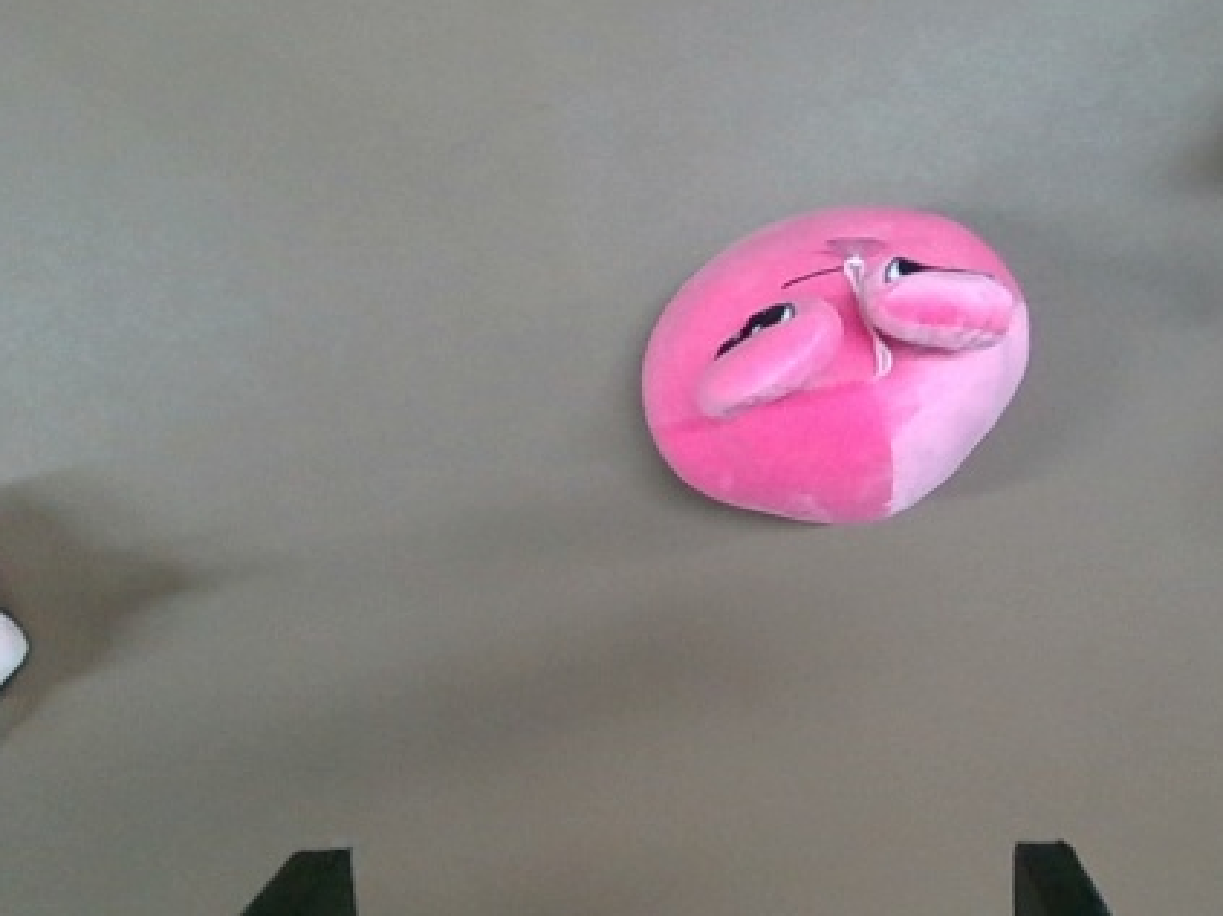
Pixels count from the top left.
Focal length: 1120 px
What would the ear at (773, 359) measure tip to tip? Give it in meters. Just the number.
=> 0.064
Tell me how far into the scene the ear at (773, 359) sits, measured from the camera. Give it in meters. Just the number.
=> 0.415
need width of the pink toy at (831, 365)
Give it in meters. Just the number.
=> 0.179
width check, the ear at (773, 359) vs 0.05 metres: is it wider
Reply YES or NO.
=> NO
